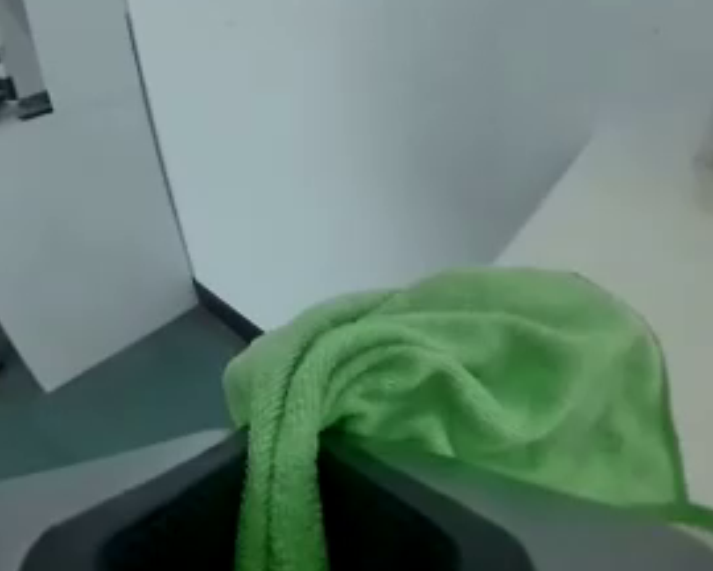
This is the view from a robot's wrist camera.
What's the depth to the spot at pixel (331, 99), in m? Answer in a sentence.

The camera is separated from the spot at pixel (331, 99) by 0.535m.

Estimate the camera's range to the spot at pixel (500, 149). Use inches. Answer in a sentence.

The estimated depth of the spot at pixel (500, 149) from the camera is 16.8in.

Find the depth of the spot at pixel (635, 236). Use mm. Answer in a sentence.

Relative to the camera, the spot at pixel (635, 236) sits at a depth of 217mm.

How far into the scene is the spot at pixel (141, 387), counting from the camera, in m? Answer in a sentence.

The camera is separated from the spot at pixel (141, 387) by 1.046m.

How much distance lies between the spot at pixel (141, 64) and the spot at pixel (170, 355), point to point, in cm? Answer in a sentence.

The Euclidean distance from the spot at pixel (141, 64) to the spot at pixel (170, 355) measures 84.2cm.

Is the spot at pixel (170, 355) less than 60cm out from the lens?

No

